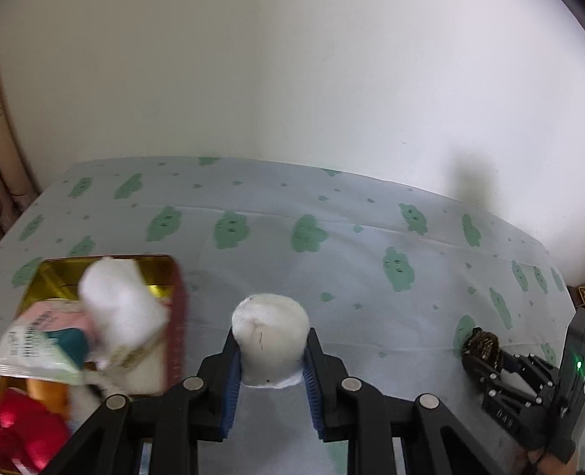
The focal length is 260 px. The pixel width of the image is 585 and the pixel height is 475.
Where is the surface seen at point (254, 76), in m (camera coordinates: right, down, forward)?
(-0.051, -0.242, 0.331)

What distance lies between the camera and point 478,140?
339 millimetres

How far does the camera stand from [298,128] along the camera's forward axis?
0.387m

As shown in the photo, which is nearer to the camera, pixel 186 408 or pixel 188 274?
pixel 186 408

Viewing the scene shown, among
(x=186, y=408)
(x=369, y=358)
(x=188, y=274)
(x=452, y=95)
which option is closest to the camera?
(x=186, y=408)

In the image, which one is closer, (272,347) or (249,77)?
(272,347)

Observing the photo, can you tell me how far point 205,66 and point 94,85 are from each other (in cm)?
23.5

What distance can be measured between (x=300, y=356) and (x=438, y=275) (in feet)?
0.913

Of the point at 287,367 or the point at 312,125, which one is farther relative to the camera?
the point at 312,125

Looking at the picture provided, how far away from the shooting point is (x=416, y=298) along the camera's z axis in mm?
273

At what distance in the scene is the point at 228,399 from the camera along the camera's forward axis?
65 mm

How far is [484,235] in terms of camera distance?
381 millimetres

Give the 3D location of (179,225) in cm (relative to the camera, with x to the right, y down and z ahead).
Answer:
(-14.5, -1.8, 31.5)

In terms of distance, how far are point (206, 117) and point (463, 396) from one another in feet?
1.698

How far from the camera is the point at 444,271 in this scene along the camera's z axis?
1.016ft

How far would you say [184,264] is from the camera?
0.892ft

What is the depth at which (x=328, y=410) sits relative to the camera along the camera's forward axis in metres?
0.062

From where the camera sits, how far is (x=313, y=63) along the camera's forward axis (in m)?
0.310

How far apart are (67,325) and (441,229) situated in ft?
1.588

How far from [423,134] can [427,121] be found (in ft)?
0.081

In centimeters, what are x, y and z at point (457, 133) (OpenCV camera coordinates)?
(27.5, -17.9, 34.3)

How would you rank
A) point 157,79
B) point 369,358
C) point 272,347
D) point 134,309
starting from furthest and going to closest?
point 157,79 → point 369,358 → point 134,309 → point 272,347

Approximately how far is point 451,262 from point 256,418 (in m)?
0.322
